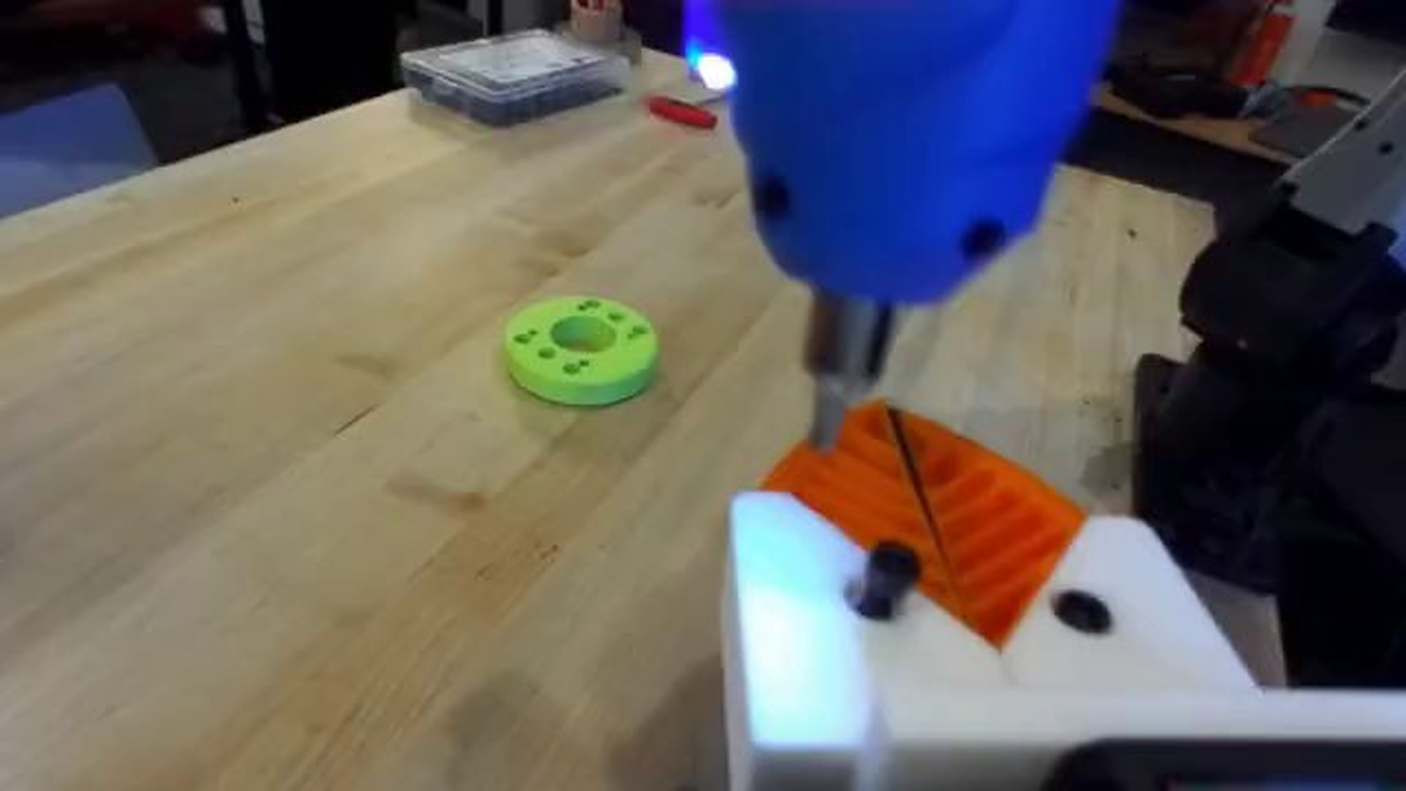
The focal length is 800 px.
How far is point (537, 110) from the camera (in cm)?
77.4
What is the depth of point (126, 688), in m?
0.286
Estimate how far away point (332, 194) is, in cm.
60.0
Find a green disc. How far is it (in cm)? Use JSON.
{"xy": [578, 341], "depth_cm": 47.9}
